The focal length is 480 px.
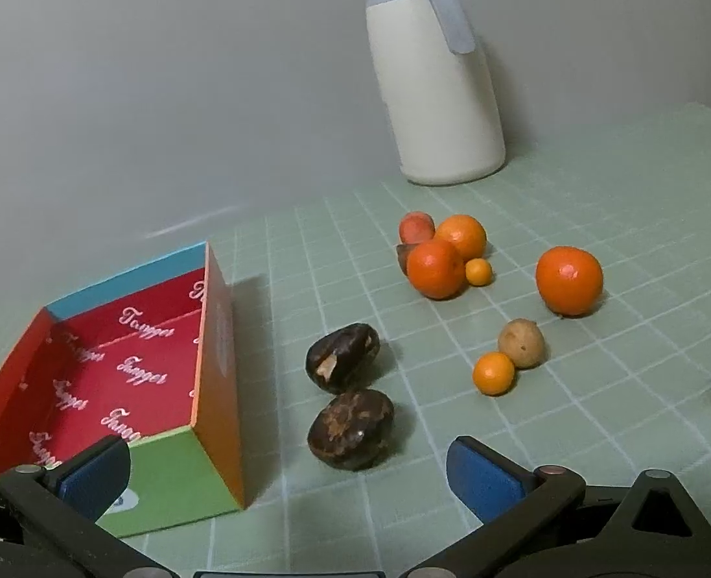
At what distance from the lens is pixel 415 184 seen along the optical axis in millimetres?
553

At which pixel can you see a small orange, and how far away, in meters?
(493,373), 0.231 meters

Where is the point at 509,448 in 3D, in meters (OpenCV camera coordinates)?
(0.071, 0.070, 0.204)

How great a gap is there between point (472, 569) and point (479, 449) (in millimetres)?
66

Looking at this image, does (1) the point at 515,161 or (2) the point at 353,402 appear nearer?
(2) the point at 353,402

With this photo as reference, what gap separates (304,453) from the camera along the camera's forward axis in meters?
0.234

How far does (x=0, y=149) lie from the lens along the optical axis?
0.524 metres

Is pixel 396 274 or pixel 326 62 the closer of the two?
pixel 396 274

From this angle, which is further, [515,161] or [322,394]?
[515,161]

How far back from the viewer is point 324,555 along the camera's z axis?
0.175 meters

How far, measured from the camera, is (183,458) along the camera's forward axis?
184 mm

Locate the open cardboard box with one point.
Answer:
(220,394)

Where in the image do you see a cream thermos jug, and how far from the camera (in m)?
[433,83], 0.461 m

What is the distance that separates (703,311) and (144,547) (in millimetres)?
336

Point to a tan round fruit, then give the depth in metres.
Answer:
(521,344), 0.235 metres

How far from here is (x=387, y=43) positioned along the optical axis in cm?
46.0

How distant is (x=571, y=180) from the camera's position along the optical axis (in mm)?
458

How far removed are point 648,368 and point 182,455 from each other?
230 mm

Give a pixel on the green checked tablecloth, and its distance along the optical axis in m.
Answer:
(615,239), 0.340 m

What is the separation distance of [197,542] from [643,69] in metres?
0.819

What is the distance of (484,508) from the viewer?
112mm

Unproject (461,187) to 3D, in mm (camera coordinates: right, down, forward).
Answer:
(116, -110, 510)
